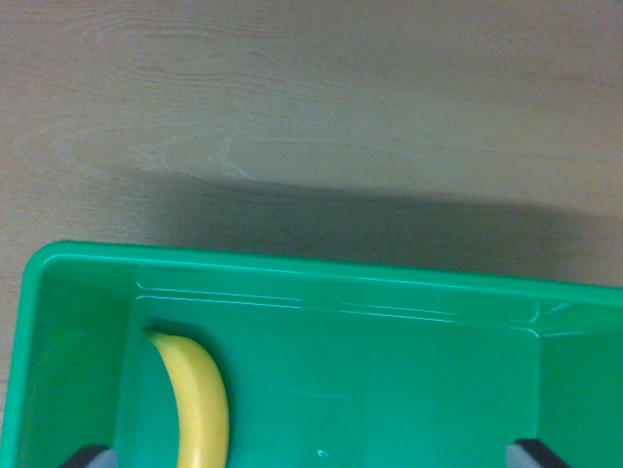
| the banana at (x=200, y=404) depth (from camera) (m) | 0.460 |
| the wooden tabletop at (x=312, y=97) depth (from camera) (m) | 0.519 |
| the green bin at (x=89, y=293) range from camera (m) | 0.437 |
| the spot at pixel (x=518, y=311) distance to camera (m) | 0.468 |
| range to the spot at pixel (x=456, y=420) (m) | 0.493 |
